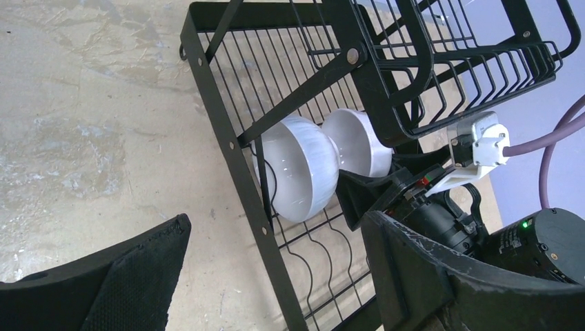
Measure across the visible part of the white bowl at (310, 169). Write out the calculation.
Actual size ≈ 10.1 cm
Opposite edges: (296, 116), (309, 218)
Apparent size = √((309 − 296)² + (218 − 116)²) = 103 px
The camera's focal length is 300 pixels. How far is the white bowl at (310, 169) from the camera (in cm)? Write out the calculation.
Depth = focal length × actual size / apparent size = 300 × 10.1 / 103 = 29.4 cm
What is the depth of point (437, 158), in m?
0.309
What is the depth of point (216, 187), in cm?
35.1
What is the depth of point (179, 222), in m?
0.134
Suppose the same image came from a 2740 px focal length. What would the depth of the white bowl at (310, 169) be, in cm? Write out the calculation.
Depth = focal length × actual size / apparent size = 2740 × 10.1 / 103 = 268.7 cm
